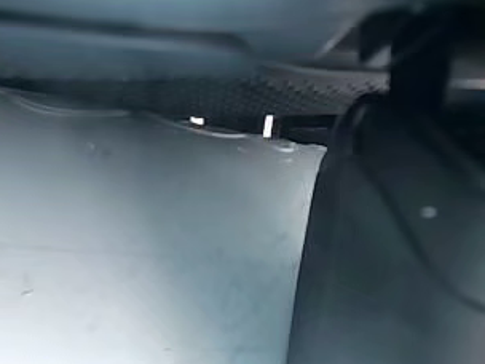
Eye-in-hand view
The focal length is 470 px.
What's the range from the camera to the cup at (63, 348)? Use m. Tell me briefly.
0.065 m from the camera.
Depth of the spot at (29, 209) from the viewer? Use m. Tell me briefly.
0.067 m or so.
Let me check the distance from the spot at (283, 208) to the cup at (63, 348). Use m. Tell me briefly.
roughly 0.041 m
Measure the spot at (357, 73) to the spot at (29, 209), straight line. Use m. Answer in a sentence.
I get 0.050 m.
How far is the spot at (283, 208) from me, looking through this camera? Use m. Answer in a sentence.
It's 0.081 m away.
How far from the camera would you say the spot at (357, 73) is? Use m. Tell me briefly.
Somewhere near 0.067 m.
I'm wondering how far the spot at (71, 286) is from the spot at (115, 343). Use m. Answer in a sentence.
It comes to 0.011 m.
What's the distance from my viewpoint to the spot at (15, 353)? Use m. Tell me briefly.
Roughly 0.062 m from the viewpoint.
